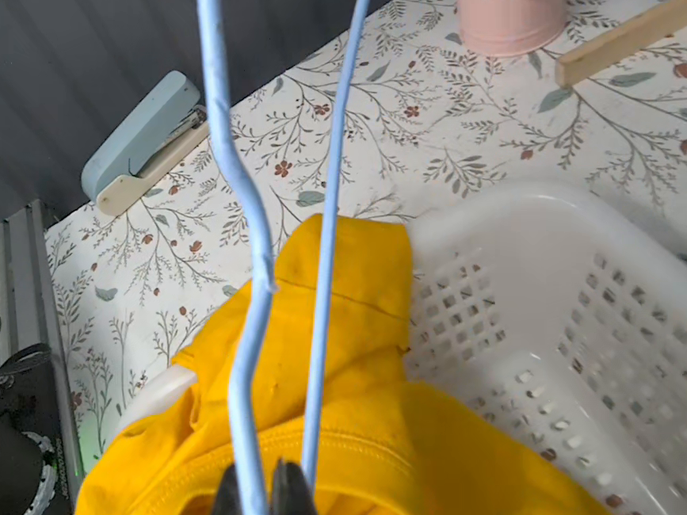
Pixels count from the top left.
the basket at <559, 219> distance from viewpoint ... 28 centimeters.
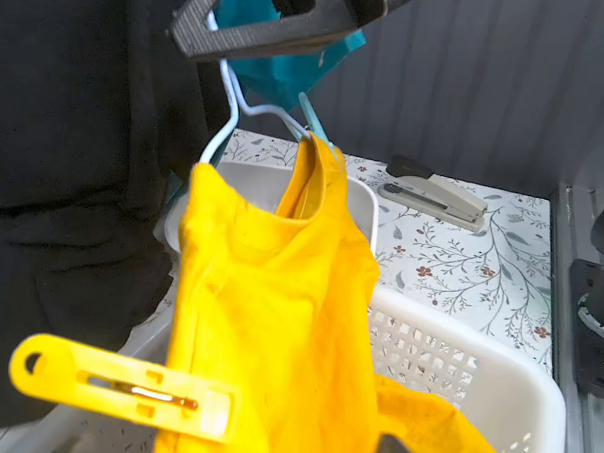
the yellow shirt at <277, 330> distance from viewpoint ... 18 centimeters.
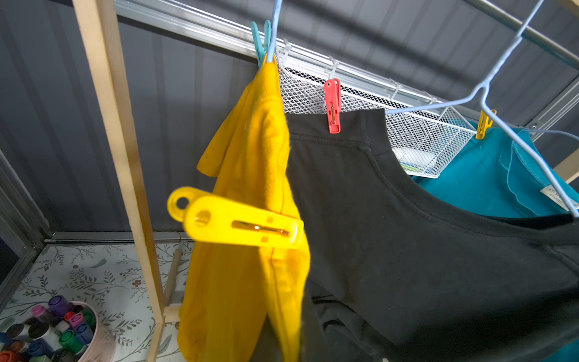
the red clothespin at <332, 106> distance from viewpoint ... 22 centimeters.
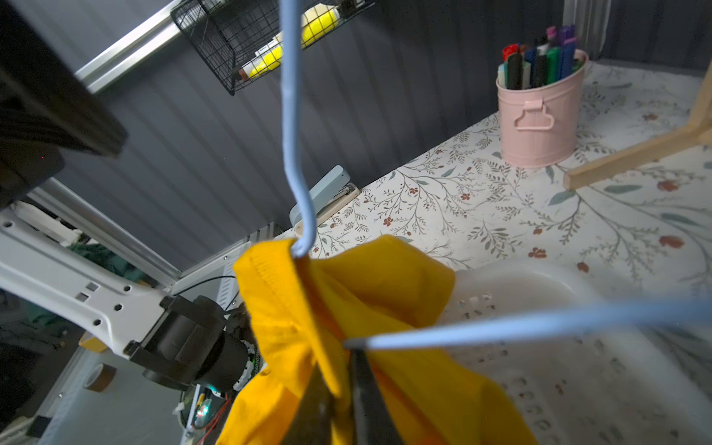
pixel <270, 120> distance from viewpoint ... 47 centimeters.
